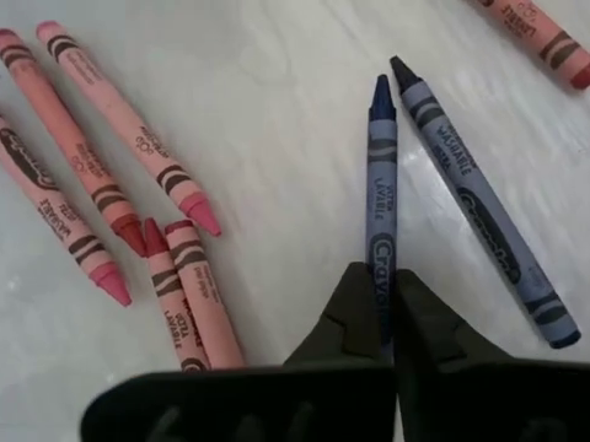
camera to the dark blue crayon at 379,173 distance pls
Depth: 9.9 cm.

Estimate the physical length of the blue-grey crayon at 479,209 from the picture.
I make the blue-grey crayon at 479,209 about 8.4 cm.

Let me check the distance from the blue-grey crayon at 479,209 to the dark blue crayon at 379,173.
approx 2.7 cm

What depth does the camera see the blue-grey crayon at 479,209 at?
9.9 cm or so.

